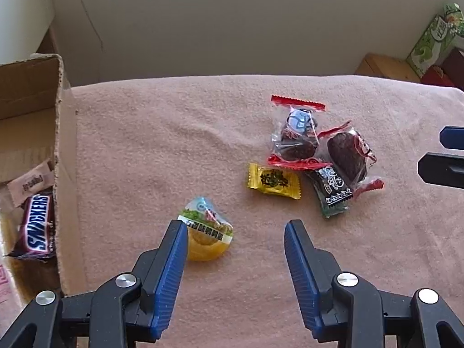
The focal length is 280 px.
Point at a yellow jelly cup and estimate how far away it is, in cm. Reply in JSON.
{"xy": [206, 234], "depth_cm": 18.5}
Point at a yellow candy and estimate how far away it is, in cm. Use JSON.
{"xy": [273, 181], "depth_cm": 22.7}
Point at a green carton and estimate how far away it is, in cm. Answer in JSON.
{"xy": [439, 37], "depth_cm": 74.6}
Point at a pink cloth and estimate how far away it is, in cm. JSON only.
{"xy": [241, 330], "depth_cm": 16.2}
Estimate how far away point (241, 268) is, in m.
0.19
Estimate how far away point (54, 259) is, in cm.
14.6
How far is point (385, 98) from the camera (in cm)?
32.4
